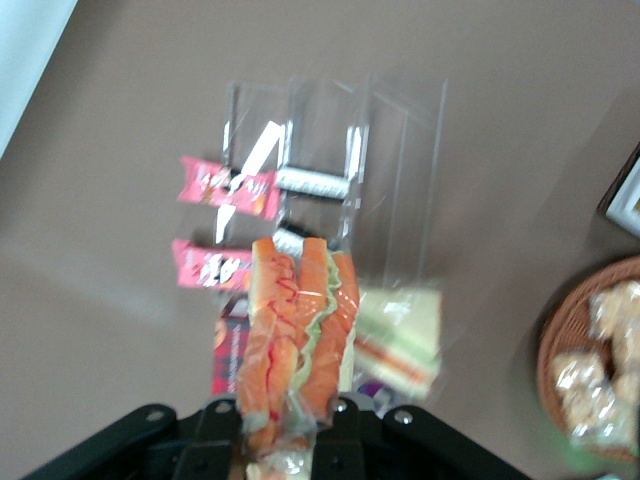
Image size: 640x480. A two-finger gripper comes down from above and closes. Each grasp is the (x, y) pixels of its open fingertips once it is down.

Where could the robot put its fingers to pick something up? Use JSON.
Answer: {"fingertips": [[309, 207], [318, 162]]}

